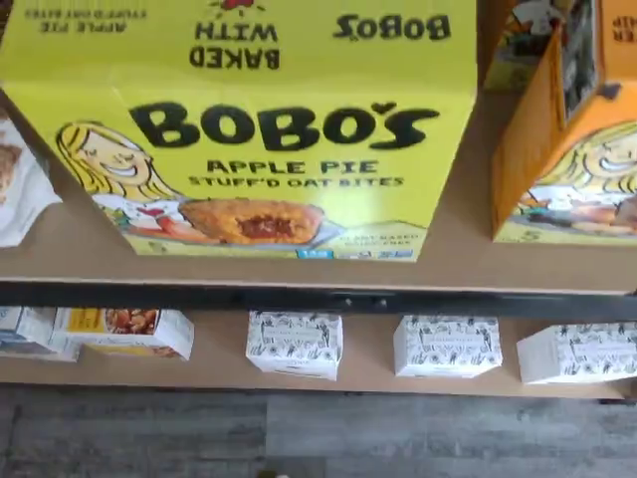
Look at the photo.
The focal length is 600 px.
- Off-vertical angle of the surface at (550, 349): 0°
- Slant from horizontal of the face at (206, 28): 0°
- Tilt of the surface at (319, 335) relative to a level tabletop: 2°
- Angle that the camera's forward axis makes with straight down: 19°
